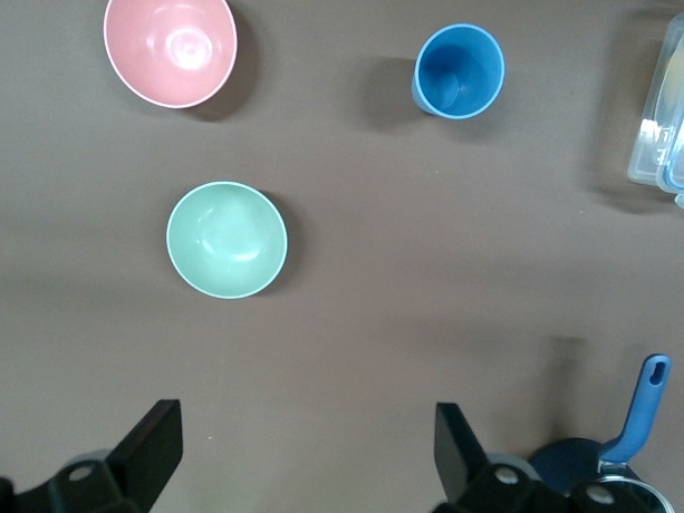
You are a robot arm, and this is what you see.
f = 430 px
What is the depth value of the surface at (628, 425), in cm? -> 52.3
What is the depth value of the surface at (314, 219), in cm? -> 53.8
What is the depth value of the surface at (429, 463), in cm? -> 62.4
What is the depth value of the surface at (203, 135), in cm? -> 51.2
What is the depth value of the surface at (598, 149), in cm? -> 52.2
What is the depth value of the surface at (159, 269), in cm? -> 55.1
